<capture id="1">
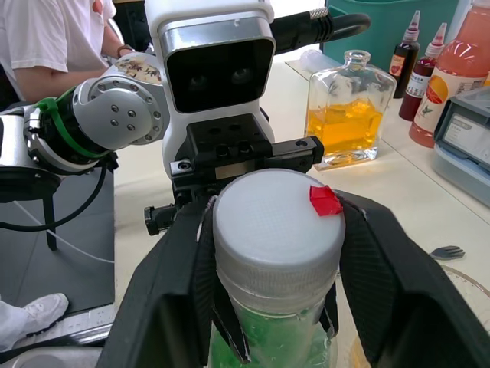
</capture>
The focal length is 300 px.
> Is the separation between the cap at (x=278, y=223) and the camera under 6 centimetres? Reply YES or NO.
NO
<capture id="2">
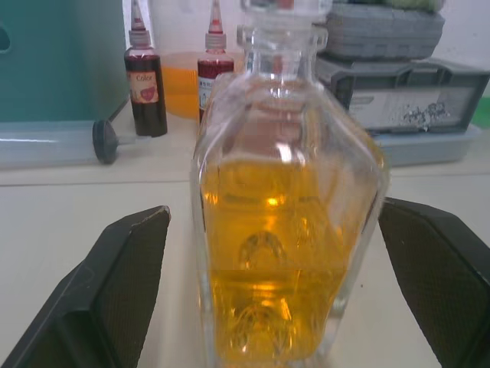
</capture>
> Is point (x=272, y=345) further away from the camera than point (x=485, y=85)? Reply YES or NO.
NO
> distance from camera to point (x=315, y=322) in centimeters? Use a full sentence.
From the look of it, point (x=315, y=322) is 11.0 centimetres from the camera.
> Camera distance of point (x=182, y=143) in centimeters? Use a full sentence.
The range from the camera to point (x=182, y=143) is 34.4 centimetres.
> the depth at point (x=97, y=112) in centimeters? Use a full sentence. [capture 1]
Point (x=97, y=112) appears at a camera distance of 20.8 centimetres.
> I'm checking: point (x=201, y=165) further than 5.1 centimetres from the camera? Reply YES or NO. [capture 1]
YES
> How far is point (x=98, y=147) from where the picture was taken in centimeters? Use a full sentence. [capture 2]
Point (x=98, y=147) lies at roughly 27.9 centimetres from the camera.
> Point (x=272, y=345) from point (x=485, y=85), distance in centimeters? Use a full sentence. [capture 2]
The segment joining point (x=272, y=345) and point (x=485, y=85) has a length of 34.6 centimetres.
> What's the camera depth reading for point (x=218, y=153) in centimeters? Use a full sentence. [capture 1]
The camera sees point (x=218, y=153) at a depth of 12.8 centimetres.
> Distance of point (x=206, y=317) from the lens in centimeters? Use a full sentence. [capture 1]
The photo places point (x=206, y=317) at a depth of 6.5 centimetres.
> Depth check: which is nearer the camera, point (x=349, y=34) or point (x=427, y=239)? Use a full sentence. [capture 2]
Of point (x=349, y=34) and point (x=427, y=239), nearest the camera position is point (x=427, y=239).
